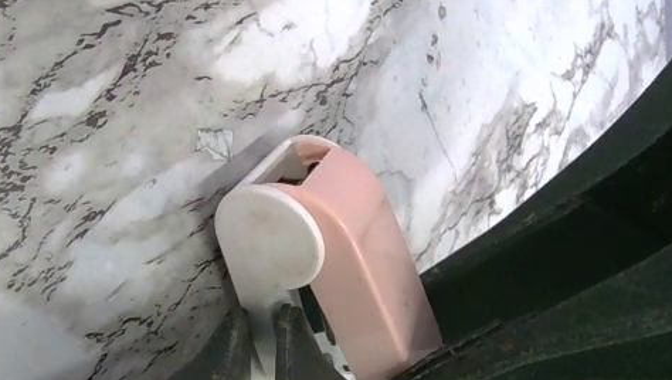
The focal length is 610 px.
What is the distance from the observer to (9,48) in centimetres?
10.7

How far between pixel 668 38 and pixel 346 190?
20.77 inches

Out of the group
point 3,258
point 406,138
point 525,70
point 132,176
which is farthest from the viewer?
point 525,70

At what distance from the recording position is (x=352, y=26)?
0.189m

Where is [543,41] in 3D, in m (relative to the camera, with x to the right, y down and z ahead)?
(0.102, -0.072, 0.317)

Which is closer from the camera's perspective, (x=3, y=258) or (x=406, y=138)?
(x=3, y=258)

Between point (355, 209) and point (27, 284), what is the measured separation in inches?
2.60

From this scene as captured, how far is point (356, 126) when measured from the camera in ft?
0.631

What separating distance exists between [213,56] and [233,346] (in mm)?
70

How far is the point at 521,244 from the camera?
0.143 meters

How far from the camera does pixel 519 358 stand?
12.0 centimetres

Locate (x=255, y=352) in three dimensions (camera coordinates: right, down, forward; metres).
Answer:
(-0.017, 0.035, 0.129)

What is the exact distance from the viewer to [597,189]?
0.134 metres

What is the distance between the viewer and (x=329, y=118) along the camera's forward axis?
181 mm

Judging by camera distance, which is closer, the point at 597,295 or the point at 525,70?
the point at 597,295

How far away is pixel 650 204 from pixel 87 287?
0.119 m

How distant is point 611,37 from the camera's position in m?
0.412

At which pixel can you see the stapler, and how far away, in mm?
(352, 268), 129 mm
